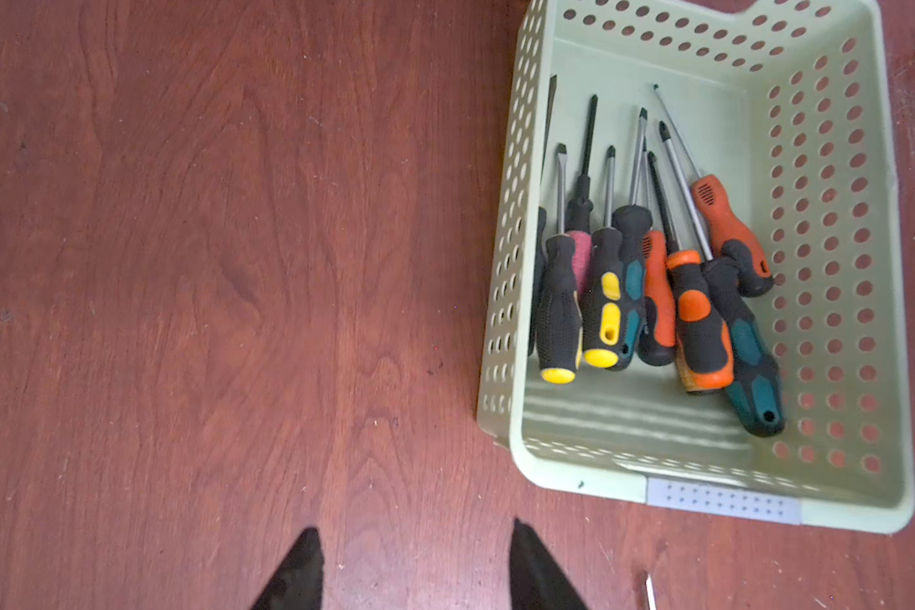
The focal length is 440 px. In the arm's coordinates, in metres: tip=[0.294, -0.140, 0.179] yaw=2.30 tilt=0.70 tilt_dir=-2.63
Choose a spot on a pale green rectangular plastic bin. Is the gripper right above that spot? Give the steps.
Pale green rectangular plastic bin: pixel (769, 77)
Where the gripper would land: (372, 444)
Gap right in the picture ≈ 0.294 m
Gap up in the picture ≈ 0.243 m
Picture right, in the arm's axes = (cos(yaw), sin(yaw)) = (cos(2.30), sin(2.30)) = (-0.666, 0.746)
Picture up, in the arm's axes = (-sin(yaw), cos(yaw)) = (-0.746, -0.666)
Move = gap right × picture right + gap up × picture up = 0.294 × (-0.666, 0.746) + 0.243 × (-0.746, -0.666) = (-0.377, 0.057) m
Goal = tip + move = (0.294, -0.140) + (-0.377, 0.057) = (-0.083, -0.083) m
Distance to move = √((-0.377)² + 0.057²) = 0.381 m
Lined up (within 0.02 m)? 0.381 ≥ 0.02, so no
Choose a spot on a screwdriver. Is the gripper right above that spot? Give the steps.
Screwdriver: pixel (734, 242)
Where the gripper would land: (372, 444)
Gap right in the picture ≈ 0.243 m
Gap up in the picture ≈ 0.119 m
Picture right, in the arm's axes = (cos(yaw), sin(yaw)) = (cos(2.30), sin(2.30)) = (-0.666, 0.746)
Picture up, in the arm's axes = (-sin(yaw), cos(yaw)) = (-0.746, -0.666)
Move = gap right × picture right + gap up × picture up = 0.243 × (-0.666, 0.746) + 0.119 × (-0.746, -0.666) = (-0.251, 0.102) m
Goal = tip + move = (0.294, -0.140) + (-0.251, 0.102) = (0.043, -0.038) m
Distance to move = √((-0.251)² + 0.102²) = 0.271 m
Lined up (within 0.02 m)? 0.271 ≥ 0.02, so no
